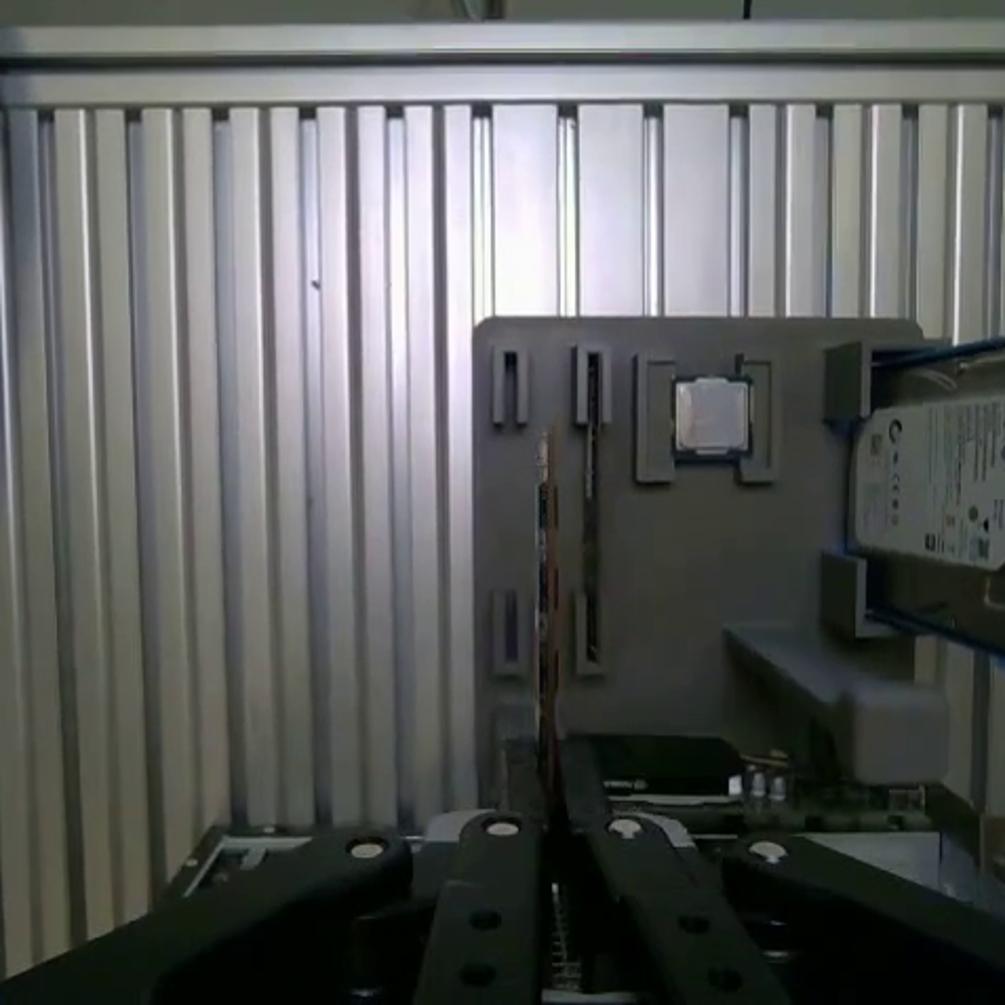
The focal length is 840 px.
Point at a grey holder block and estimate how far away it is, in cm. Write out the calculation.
Pixel: (848, 620)
Opposite edges: (857, 557), (857, 639)
Apparent size = 639 − 557 = 82 px
True size ≈ 3.5 cm
Distance = focal length × true size / apparent size = 840 × 3.5 / 82 = 35.9 cm
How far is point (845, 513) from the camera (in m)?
0.380
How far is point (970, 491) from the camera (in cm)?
28.8
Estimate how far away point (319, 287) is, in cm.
38.0
